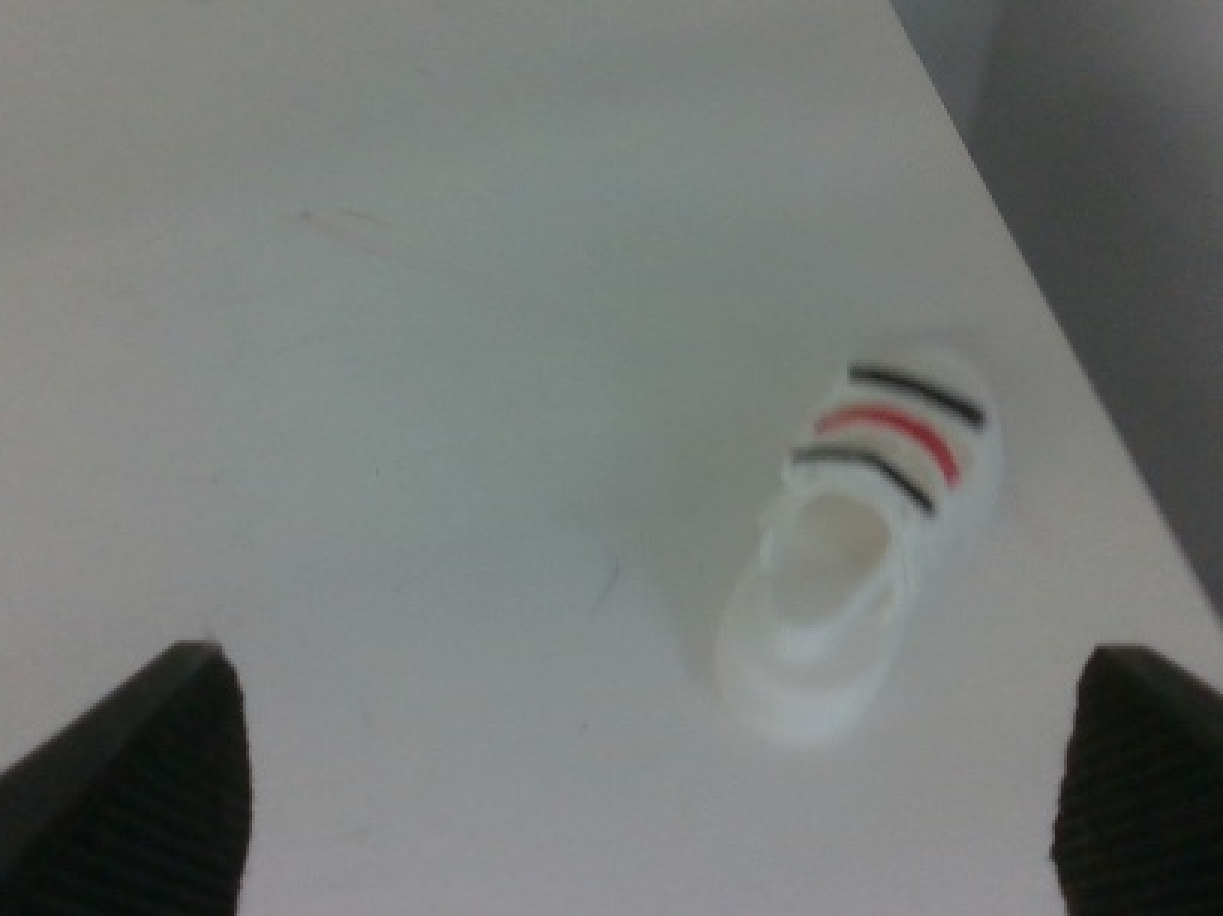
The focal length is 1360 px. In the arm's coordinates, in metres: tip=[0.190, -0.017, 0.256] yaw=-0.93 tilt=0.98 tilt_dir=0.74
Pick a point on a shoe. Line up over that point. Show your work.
Shoe: at (860, 551)
Where the gripper would land: below the image
Gap right in the image ≈ 0.035 m
Gap up in the image ≈ 0.126 m
Image right, in the arm's axes = (cos(yaw), sin(yaw)) = (cos(-0.93), sin(-0.93)) = (0.598, -0.802)
Image up, in the arm's axes = (-sin(yaw), cos(yaw)) = (0.802, 0.598)
Move = gap right × image right + gap up × image up = 0.035 × (0.598, -0.802) + 0.126 × (0.802, 0.598) = (0.122, 0.047) m
Target = tip + move = (0.190, -0.017) + (0.122, 0.047) = (0.312, 0.030) m
Distance to move = √(0.122² + 0.047²) = 0.131 m
Lined up before the move (within 0.02 m)? 0.131 ≥ 0.02, so no
